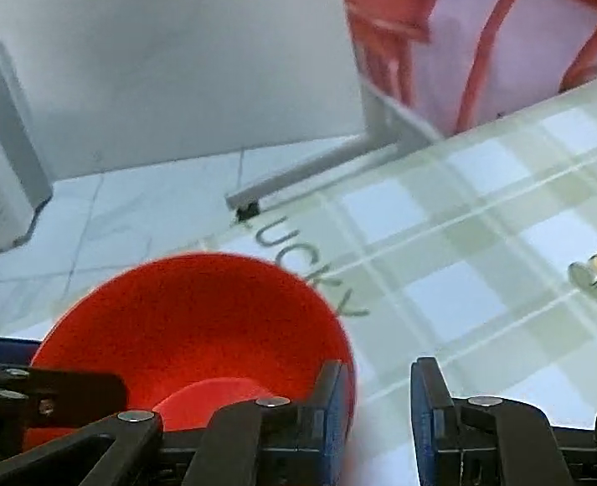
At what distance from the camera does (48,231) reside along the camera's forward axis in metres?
1.149

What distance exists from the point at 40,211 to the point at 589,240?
1.139m

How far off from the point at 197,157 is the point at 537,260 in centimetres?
97.0

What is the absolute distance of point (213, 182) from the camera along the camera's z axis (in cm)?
108.0

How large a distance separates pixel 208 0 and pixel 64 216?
494 millimetres

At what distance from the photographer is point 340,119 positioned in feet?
3.715

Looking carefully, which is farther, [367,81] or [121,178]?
[121,178]

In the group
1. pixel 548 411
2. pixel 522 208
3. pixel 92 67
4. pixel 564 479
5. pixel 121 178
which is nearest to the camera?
pixel 564 479

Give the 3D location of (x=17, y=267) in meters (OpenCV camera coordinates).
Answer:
(-0.541, 0.049, 1.122)

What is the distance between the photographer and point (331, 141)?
111.2 cm

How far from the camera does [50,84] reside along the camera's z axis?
1.085 m

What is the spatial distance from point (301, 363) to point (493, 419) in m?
0.112

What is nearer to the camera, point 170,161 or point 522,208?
point 522,208

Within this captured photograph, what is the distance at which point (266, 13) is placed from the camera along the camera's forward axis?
0.991 meters

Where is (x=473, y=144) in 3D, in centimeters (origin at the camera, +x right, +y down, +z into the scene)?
(9.4, -5.4, 33.0)

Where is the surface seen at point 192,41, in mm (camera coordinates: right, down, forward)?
(-186, -340, 1029)

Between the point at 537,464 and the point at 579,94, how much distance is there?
33.6 cm

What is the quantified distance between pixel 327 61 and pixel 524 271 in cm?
85.6

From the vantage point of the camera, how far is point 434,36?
0.733 metres

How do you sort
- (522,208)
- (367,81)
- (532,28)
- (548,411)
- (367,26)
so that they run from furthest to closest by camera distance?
(367,81) > (367,26) > (532,28) > (522,208) > (548,411)

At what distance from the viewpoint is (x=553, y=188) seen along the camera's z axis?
0.295 m

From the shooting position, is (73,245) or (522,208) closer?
(522,208)

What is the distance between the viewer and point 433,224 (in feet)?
0.958
